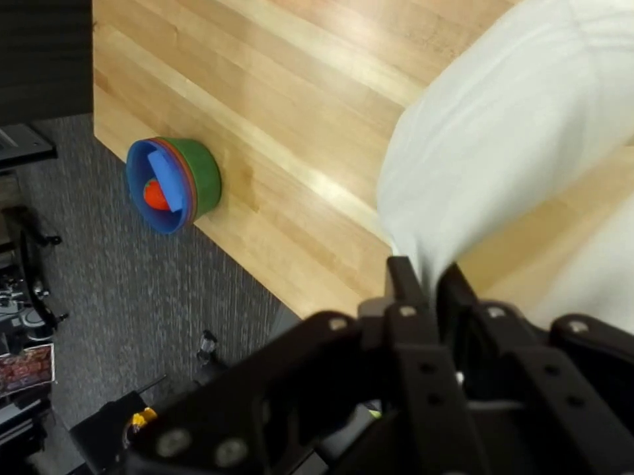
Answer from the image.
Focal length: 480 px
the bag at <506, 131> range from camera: 15.9 centimetres
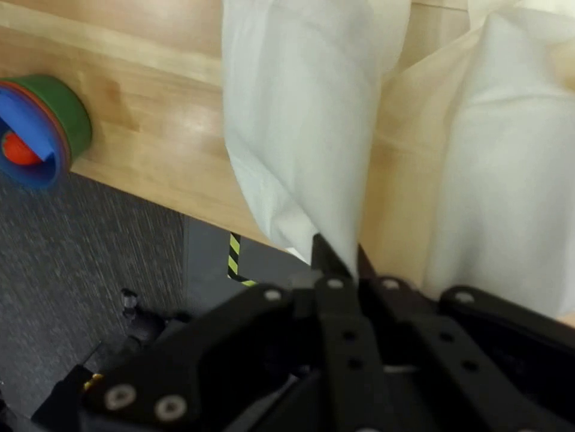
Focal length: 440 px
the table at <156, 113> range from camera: 45.0 centimetres
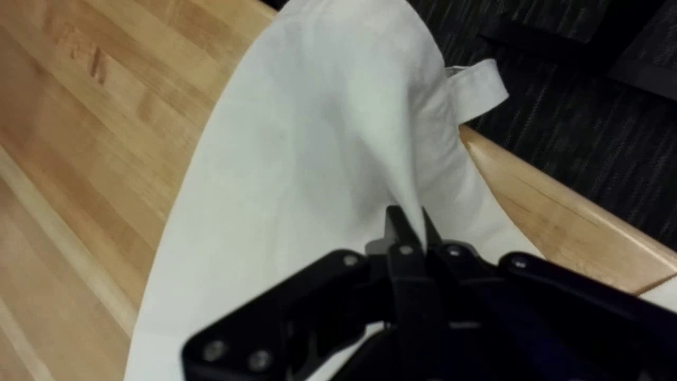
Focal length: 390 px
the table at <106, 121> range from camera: 34.5 centimetres
